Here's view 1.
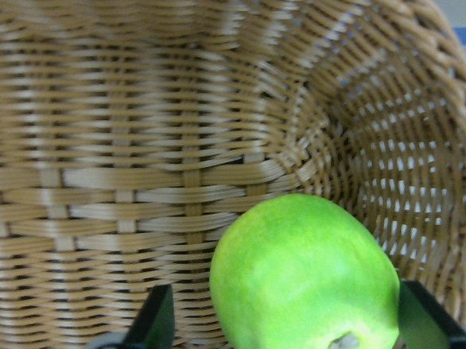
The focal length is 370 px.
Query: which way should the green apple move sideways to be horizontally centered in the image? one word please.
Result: Left
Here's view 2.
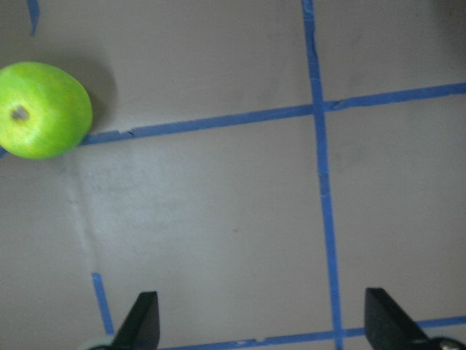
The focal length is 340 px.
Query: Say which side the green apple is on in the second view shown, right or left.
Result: Left
